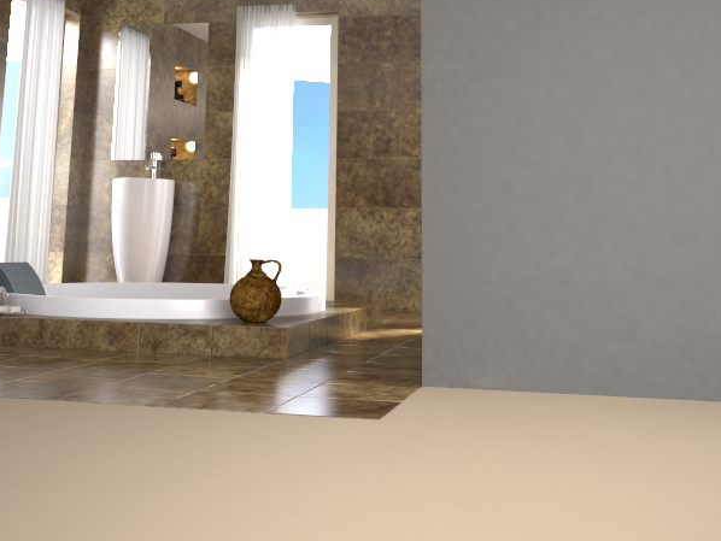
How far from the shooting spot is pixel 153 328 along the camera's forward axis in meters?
4.68

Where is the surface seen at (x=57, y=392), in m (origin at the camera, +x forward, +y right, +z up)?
(3.47, -0.96, -0.37)

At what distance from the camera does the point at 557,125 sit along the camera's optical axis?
3.67 meters

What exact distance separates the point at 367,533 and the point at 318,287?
8.56 m

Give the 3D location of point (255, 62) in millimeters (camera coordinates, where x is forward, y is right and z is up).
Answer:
(7861, -807, 1563)

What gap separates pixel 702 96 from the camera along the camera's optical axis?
3.56 m

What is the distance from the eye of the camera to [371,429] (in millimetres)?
2944

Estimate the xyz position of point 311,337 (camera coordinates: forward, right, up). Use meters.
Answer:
(4.92, -0.22, -0.29)

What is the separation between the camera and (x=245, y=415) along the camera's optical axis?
3.13 m

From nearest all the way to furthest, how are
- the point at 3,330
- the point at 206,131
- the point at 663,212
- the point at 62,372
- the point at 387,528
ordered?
the point at 387,528, the point at 663,212, the point at 62,372, the point at 3,330, the point at 206,131

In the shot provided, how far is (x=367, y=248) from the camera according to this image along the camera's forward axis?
25.4 ft

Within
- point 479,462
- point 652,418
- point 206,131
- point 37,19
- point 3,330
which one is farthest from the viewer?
point 206,131

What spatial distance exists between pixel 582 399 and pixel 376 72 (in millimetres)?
4543

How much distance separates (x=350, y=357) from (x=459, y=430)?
1.72m

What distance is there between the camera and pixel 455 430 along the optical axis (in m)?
2.95

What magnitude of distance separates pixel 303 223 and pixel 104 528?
340 inches

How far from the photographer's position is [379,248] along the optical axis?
7.72 metres

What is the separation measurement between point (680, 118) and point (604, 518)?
6.18 ft

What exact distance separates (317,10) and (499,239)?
4522 millimetres

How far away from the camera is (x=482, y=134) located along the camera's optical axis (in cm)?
372

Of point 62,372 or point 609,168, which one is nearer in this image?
point 609,168

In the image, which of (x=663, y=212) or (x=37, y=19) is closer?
(x=663, y=212)

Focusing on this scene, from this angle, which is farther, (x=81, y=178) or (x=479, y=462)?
(x=81, y=178)
